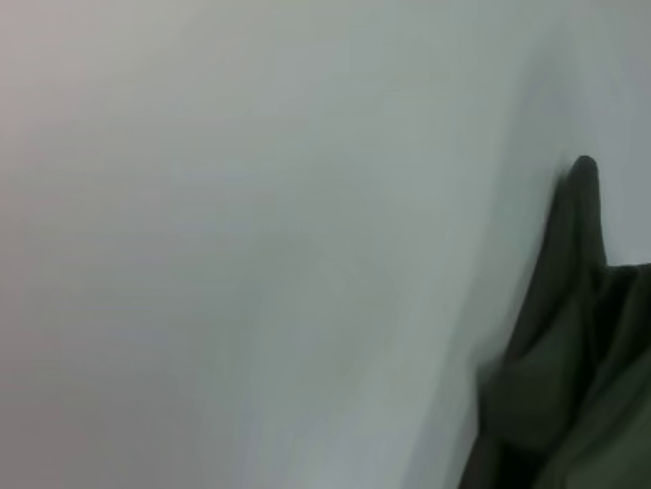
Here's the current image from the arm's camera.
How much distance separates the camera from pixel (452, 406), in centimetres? 24.0 centimetres.
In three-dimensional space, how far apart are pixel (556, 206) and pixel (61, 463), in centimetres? 22.1 centimetres.
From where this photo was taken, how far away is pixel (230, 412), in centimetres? 16.3 centimetres.
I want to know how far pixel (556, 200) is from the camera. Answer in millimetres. 324 millimetres.
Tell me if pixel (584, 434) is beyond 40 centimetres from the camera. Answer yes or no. No.
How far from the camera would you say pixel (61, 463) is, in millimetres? 131 millimetres.
